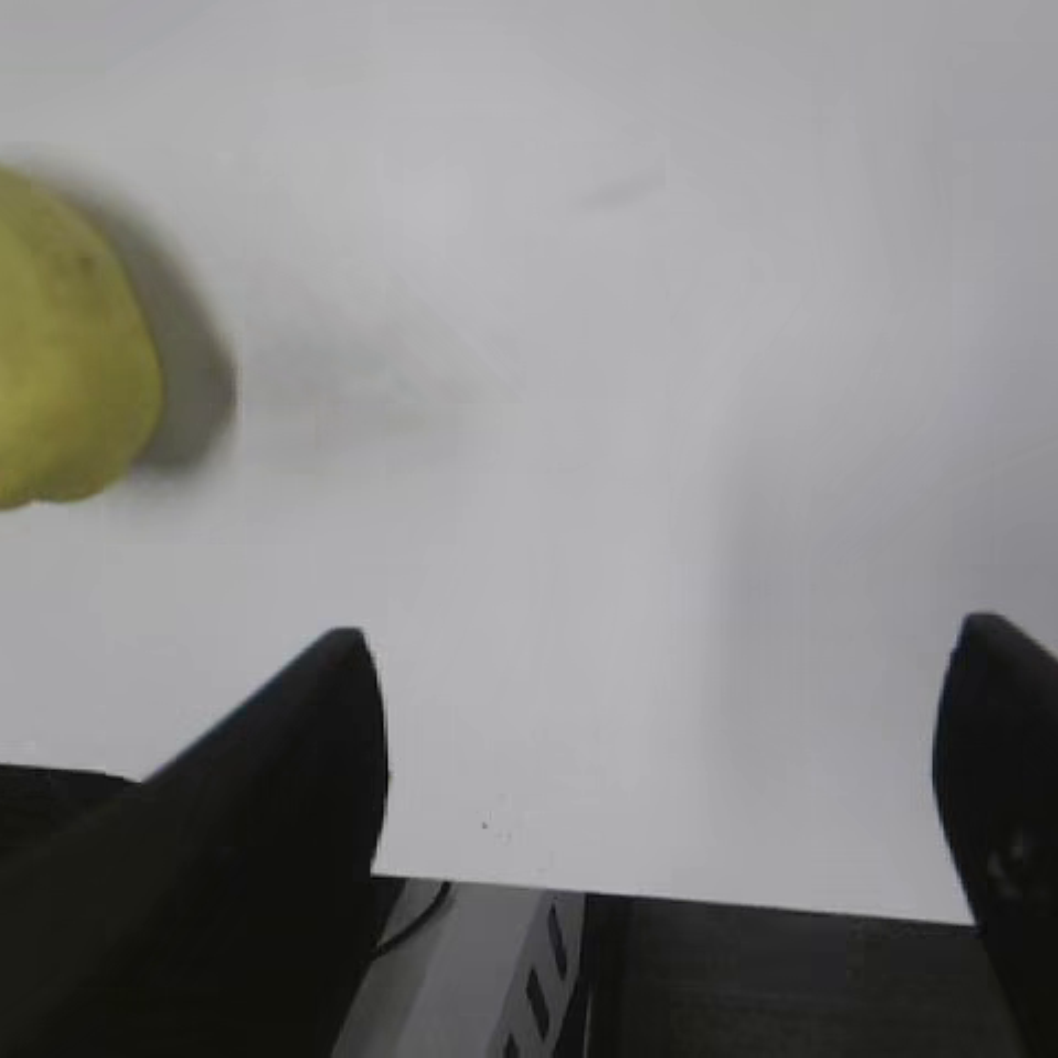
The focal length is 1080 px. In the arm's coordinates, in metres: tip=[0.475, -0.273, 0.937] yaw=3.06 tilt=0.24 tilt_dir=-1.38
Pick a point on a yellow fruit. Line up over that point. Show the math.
Yellow fruit: at (49, 331)
Spot straight below the gripper: (694, 470)
Error right in the picture ≈ -0.129 m
Error up in the picture ≈ 0.038 m
Picture right, in the arm's axes = (cos(yaw), sin(yaw)) = (cos(3.06), sin(3.06)) = (-0.997, 0.082)
Picture up, in the arm's axes = (-sin(yaw), cos(yaw)) = (-0.082, -0.997)
Move = error right × picture right + error up × picture up = -0.129 × (-0.997, 0.082) + 0.038 × (-0.082, -0.997) = (0.125, -0.048) m
Target = tip + move = (0.475, -0.273) + (0.125, -0.048) = (0.600, -0.321) m
Length of the move = √(0.125² + (-0.048)²) = 0.134 m
Lined up before moving (within 0.02 m)? 0.134 ≥ 0.02, so no
